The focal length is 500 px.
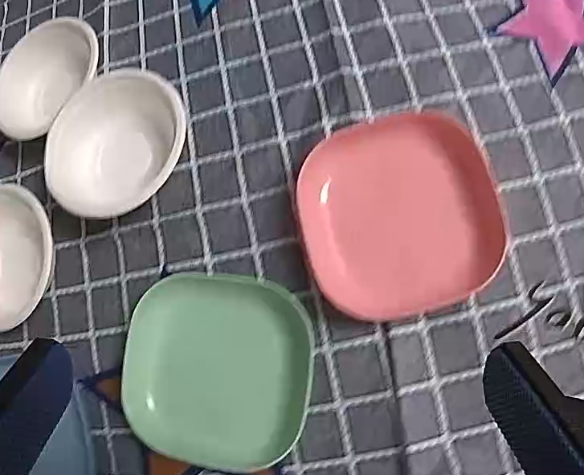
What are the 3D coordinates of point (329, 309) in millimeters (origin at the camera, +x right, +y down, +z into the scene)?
(29, 56, 378)

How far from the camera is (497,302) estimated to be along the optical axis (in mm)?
351

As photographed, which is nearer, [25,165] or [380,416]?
[380,416]

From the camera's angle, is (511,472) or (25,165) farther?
(25,165)

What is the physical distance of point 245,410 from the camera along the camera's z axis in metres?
0.374

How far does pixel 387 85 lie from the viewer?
39.6cm

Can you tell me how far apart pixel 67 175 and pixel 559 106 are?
1.456ft

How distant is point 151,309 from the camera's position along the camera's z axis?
15.69 inches

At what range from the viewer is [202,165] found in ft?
1.389

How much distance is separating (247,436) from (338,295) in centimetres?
13.3

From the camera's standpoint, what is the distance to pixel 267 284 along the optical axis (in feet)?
1.269

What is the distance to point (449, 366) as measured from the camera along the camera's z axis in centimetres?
35.1

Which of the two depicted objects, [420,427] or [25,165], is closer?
[420,427]

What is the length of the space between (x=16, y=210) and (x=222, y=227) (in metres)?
0.224

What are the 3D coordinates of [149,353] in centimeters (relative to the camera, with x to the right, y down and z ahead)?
(-11.7, 9.8, 39.4)

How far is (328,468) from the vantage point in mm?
355

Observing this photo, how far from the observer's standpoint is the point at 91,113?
1.420ft

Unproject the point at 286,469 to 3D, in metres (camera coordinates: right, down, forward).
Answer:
(-0.003, 0.184, 0.362)

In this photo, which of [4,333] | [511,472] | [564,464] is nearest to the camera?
[564,464]

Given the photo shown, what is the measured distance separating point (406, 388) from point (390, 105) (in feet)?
0.738

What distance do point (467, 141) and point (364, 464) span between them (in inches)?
10.25

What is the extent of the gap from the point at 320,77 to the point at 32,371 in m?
0.371

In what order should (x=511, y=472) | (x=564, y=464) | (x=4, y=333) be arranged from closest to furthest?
(x=564, y=464), (x=511, y=472), (x=4, y=333)
